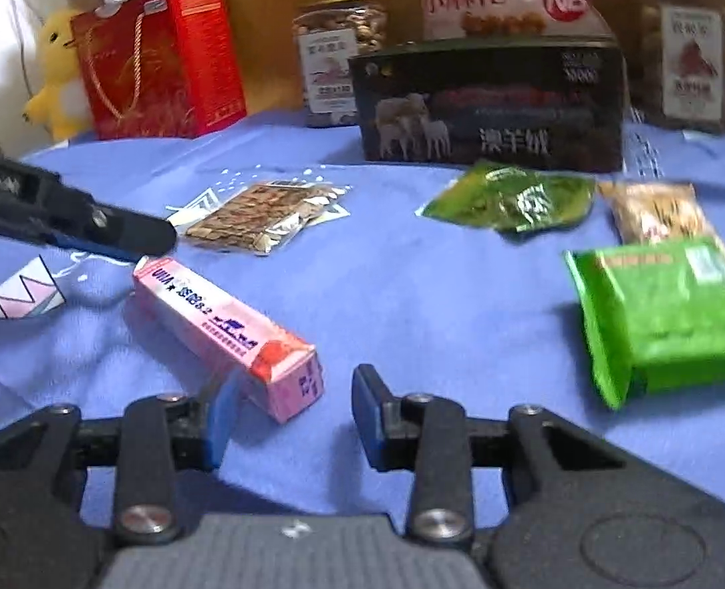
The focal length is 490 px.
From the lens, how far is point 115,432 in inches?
3.26

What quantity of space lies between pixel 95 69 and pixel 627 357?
67.7 centimetres

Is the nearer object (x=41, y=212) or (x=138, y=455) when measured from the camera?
(x=138, y=455)

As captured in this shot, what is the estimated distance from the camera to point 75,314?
9.42 inches

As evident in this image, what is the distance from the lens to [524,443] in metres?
0.080

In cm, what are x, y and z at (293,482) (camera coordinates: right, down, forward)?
(-2.0, 5.9, 14.5)

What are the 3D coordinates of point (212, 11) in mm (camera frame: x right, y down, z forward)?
(-176, -348, 519)

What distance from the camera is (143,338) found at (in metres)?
0.215

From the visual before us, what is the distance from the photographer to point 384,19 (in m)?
0.478

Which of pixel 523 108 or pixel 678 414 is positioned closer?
pixel 678 414

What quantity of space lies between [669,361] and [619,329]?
22 millimetres

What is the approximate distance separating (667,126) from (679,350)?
0.325 metres

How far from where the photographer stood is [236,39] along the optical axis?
0.586 m

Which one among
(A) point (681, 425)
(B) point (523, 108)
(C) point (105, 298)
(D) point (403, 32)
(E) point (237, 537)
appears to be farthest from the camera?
(D) point (403, 32)

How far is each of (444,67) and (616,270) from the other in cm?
21.1

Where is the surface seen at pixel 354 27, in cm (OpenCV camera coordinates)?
(-0.2, -26.9, 45.2)

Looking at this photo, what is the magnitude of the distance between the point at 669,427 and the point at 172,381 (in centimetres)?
18.7

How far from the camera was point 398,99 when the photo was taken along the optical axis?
34.6cm

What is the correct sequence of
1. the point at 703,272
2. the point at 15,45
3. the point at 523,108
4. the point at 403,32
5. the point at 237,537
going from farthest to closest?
the point at 15,45 > the point at 403,32 > the point at 523,108 > the point at 703,272 > the point at 237,537

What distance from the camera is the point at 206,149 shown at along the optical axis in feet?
1.524

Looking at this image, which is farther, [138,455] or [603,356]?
[603,356]

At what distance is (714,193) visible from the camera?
0.240m

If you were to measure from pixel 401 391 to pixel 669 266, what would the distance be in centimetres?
11.4
